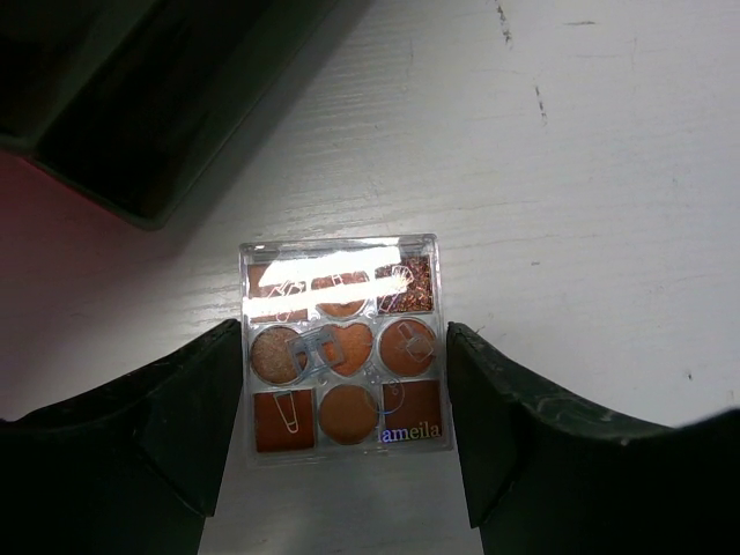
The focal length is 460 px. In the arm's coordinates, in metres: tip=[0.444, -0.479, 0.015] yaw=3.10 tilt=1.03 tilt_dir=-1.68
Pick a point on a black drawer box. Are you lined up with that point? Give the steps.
Black drawer box: at (140, 94)
Going straight down, the gripper lands at: (345, 332)
Offset right in the image ≈ -0.047 m
Offset up in the image ≈ 0.047 m
Image right, in the arm's axes = (cos(yaw), sin(yaw)) = (cos(3.10), sin(3.10)) = (-0.999, 0.042)
Image up, in the arm's axes = (-sin(yaw), cos(yaw)) = (-0.042, -0.999)
Move = offset right * image right + offset up * image up = -0.047 * (-0.999, 0.042) + 0.047 * (-0.042, -0.999) = (0.045, -0.049) m
New position = tip + move = (0.444, -0.479) + (0.045, -0.049) = (0.489, -0.528) m
Distance to move = sqrt(0.045^2 + (-0.049)^2) = 0.067 m
Lined up (within 0.02 m)? 0.067 >= 0.02, so no
